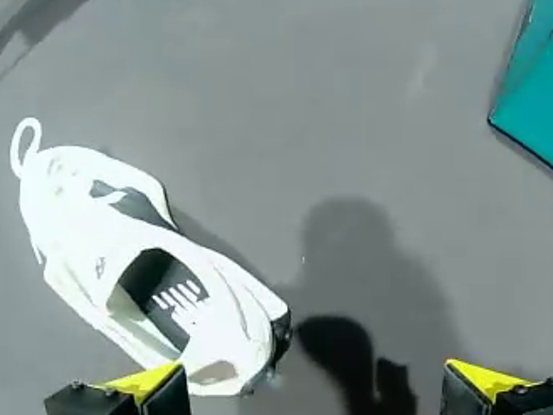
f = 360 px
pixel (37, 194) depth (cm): 25.5
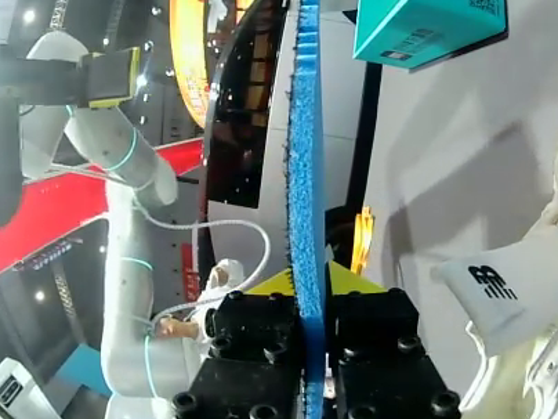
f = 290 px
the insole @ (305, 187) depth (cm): 7.7
